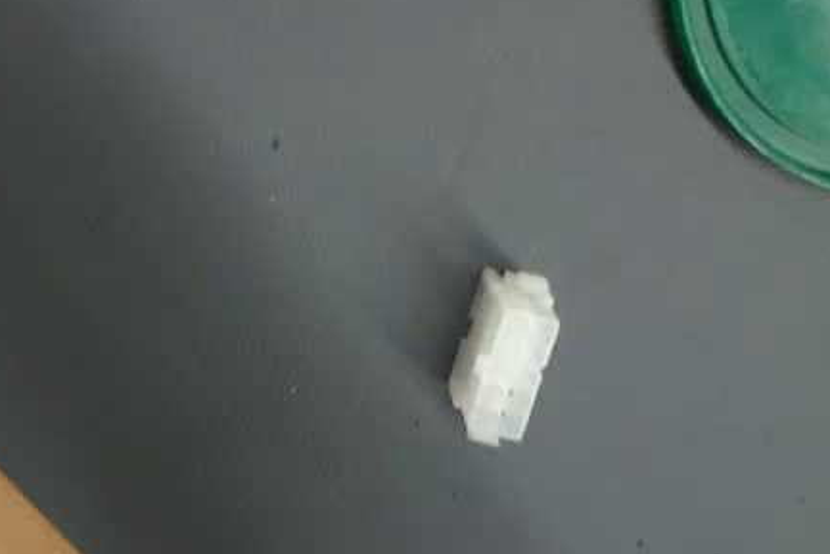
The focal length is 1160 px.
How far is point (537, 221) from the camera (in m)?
0.209
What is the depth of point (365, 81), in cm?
20.2
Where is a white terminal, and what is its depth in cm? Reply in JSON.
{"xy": [505, 357], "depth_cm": 19.7}
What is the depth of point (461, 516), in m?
0.227
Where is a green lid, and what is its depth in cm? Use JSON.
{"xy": [823, 41], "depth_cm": 19.6}
